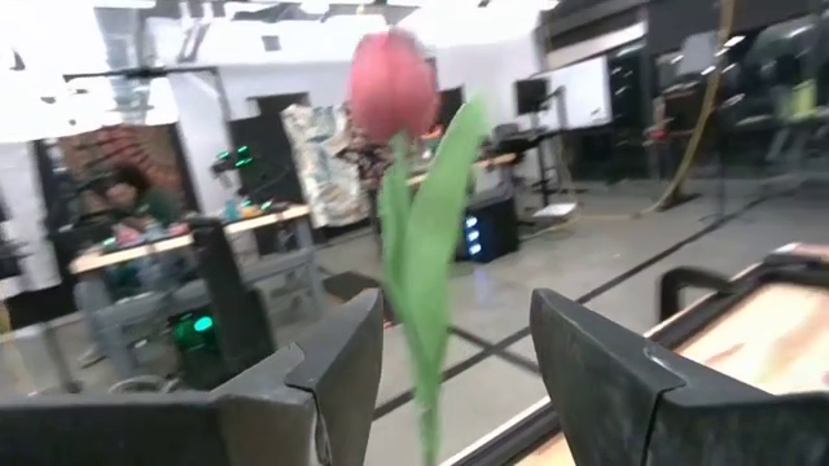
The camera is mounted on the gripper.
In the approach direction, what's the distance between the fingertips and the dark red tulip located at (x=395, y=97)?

About 6.5 cm.

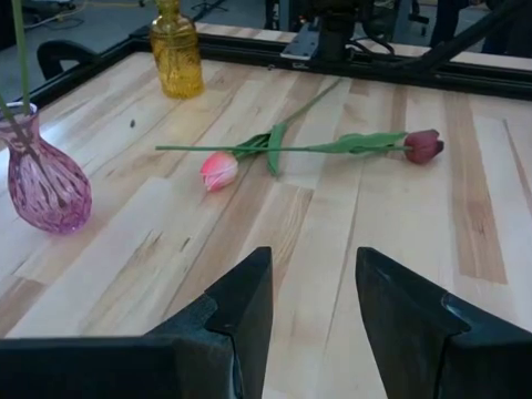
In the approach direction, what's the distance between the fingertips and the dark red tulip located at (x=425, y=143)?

About 30.2 cm.

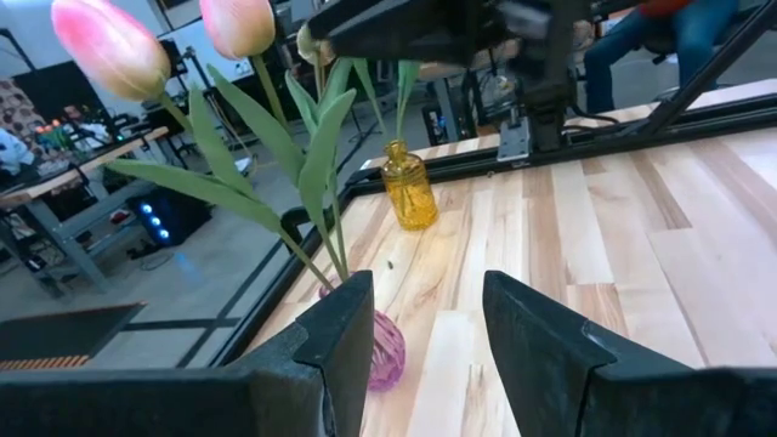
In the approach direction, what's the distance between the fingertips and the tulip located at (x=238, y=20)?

About 9.6 cm.

